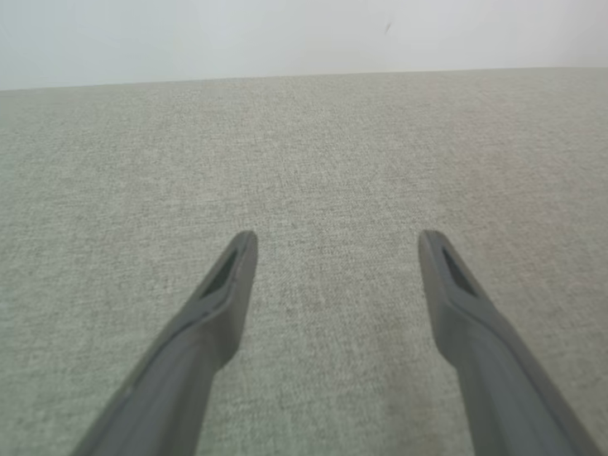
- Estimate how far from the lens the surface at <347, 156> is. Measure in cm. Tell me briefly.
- It's about 20.7 cm away.
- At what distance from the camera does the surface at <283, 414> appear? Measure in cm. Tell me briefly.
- Its depth is about 11.1 cm.
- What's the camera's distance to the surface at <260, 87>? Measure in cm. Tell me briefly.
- The camera is 29.0 cm from the surface at <260, 87>.
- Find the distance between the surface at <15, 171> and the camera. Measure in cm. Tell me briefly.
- I'd estimate 19.7 cm.
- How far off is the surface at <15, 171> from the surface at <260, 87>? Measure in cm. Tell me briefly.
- About 16.1 cm.
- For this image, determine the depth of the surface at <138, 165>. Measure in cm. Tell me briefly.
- The camera is 20.2 cm from the surface at <138, 165>.
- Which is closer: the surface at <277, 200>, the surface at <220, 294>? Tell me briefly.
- The surface at <220, 294> is the nearer one.
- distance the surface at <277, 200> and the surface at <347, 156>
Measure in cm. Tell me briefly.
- 5.2 cm
